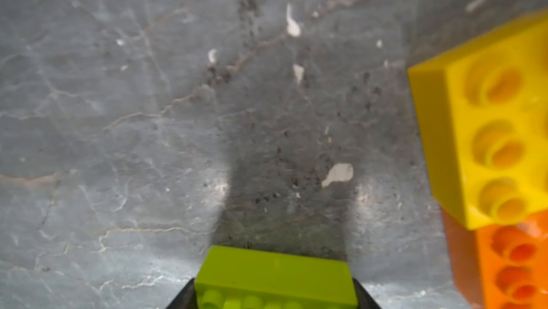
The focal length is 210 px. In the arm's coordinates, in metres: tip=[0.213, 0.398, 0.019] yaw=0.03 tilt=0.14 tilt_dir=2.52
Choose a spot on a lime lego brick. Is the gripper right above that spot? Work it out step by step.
Lime lego brick: pixel (275, 292)
Spot straight below the gripper: (277, 288)
Gap right in the picture ≈ 0.001 m
Gap up in the picture ≈ 0.012 m
Picture right, in the arm's axes = (cos(yaw), sin(yaw)) = (cos(0.03), sin(0.03)) = (1.000, 0.030)
Picture up, in the arm's axes = (-sin(yaw), cos(yaw)) = (-0.030, 1.000)
Move = gap right × picture right + gap up × picture up = 0.001 × (1.000, 0.030) + 0.012 × (-0.030, 1.000) = (0.001, 0.012) m
Goal = tip + move = (0.213, 0.398) + (0.001, 0.012) = (0.214, 0.410) m
Distance to move = √(0.001² + 0.012²) = 0.012 m
Lined up (within 0.02 m)? 0.012 < 0.02, so yes
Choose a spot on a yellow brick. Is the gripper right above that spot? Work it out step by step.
Yellow brick: pixel (500, 119)
Spot straight below the gripper: (277, 288)
Gap right in the picture ≈ 0.058 m
Gap up in the picture ≈ 0.074 m
Picture right, in the arm's axes = (cos(yaw), sin(yaw)) = (cos(0.03), sin(0.03)) = (1.000, 0.030)
Picture up, in the arm's axes = (-sin(yaw), cos(yaw)) = (-0.030, 1.000)
Move = gap right × picture right + gap up × picture up = 0.058 × (1.000, 0.030) + 0.074 × (-0.030, 1.000) = (0.056, 0.076) m
Goal = tip + move = (0.213, 0.398) + (0.056, 0.076) = (0.269, 0.474) m
Distance to move = √(0.056² + 0.076²) = 0.094 m
Lined up (within 0.02 m)? 0.094 ≥ 0.02, so no
